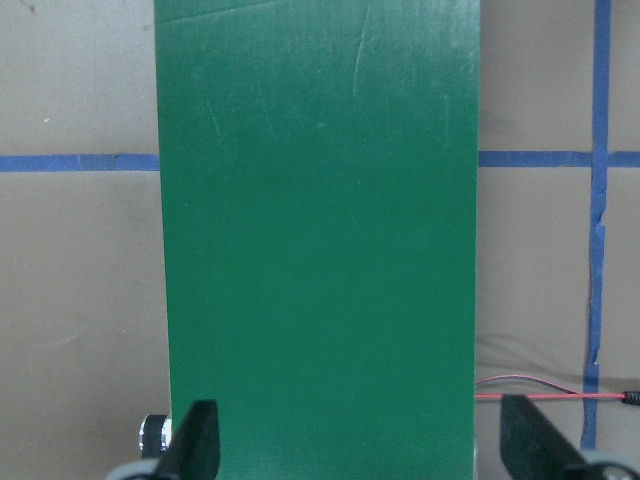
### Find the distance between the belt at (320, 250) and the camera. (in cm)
Approx. 22.1 cm

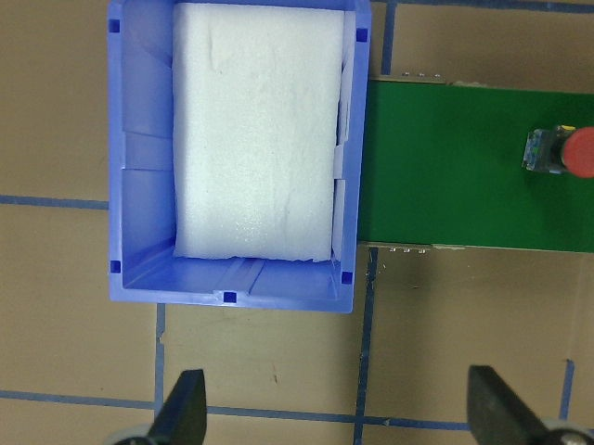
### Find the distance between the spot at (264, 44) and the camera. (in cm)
Approx. 43.0 cm

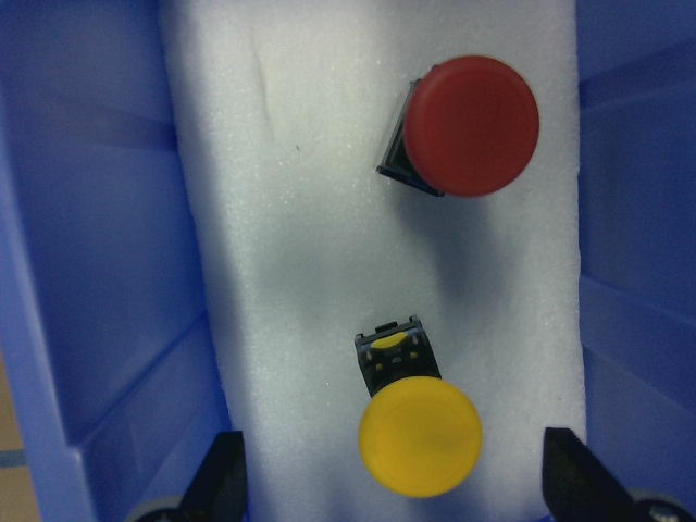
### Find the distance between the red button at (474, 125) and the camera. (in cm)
Approx. 13.8 cm

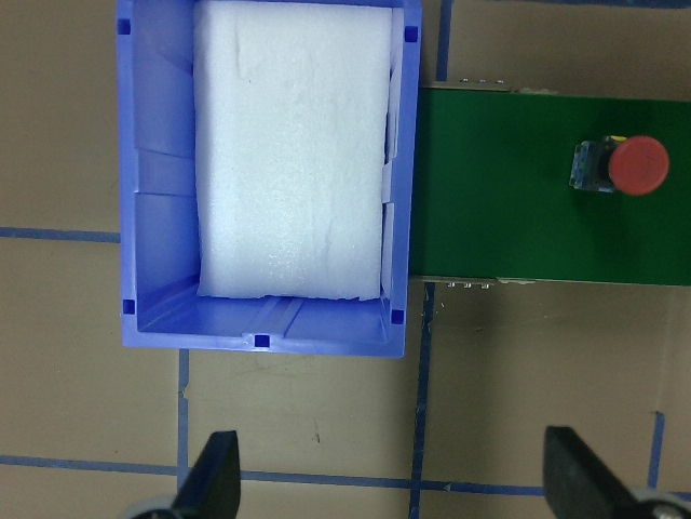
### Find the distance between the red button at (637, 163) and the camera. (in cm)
Approx. 31.9 cm

